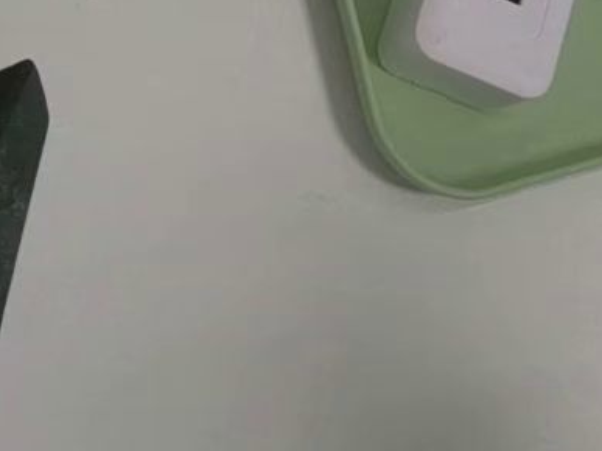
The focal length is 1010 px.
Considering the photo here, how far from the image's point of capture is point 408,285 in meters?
0.323

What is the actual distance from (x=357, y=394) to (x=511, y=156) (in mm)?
93

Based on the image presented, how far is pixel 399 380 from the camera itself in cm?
32.1

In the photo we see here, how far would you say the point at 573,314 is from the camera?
1.117 ft

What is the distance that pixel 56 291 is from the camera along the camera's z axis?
0.955 feet

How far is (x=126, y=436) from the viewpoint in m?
0.296

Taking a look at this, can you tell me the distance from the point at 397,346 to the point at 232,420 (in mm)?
57

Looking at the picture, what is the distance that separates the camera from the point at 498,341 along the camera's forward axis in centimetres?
33.2

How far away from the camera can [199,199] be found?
0.996ft

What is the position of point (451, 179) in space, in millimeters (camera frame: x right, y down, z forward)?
(49, -15, 326)

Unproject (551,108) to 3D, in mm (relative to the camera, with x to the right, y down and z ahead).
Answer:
(86, -40, 337)

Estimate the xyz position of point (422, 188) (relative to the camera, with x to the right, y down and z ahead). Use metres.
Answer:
(0.039, -0.012, 0.316)

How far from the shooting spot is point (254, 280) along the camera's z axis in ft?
1.010

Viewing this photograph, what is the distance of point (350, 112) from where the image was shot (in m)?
0.318

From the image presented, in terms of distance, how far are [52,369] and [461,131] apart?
5.77 inches
